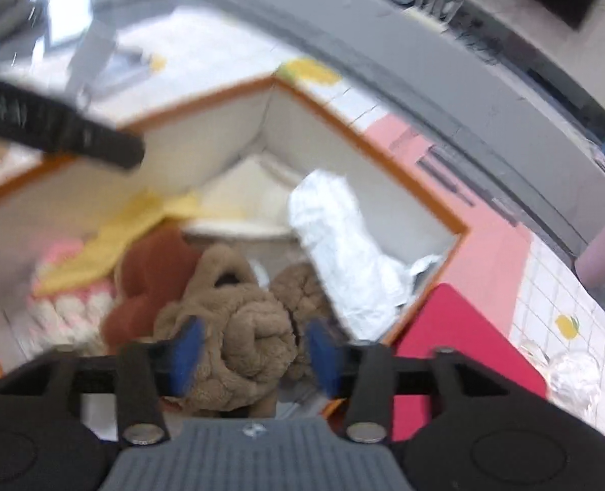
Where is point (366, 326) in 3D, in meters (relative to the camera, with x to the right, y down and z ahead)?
(0.038, 0.048, 0.220)

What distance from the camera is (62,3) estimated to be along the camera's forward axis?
129.9 centimetres

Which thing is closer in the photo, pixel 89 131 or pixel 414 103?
pixel 89 131

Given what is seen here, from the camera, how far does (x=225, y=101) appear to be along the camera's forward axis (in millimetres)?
275

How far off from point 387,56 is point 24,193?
66.96 inches

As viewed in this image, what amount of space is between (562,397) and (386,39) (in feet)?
5.343

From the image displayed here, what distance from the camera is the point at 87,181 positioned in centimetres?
21.9

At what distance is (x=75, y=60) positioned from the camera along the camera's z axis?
13.85 inches

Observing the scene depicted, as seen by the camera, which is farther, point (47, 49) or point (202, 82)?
point (47, 49)

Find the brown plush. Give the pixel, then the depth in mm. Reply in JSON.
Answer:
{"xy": [247, 339], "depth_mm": 192}

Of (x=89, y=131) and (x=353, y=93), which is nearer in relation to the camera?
(x=89, y=131)

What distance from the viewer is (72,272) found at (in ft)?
0.737

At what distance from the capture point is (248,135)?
33.7 cm

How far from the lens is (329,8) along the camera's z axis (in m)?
1.552

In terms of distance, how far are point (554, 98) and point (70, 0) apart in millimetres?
2402

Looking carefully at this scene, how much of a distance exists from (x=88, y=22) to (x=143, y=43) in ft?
3.957

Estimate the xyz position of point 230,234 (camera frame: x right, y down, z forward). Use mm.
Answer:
(-50, -8, 263)

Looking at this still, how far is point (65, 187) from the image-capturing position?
207mm
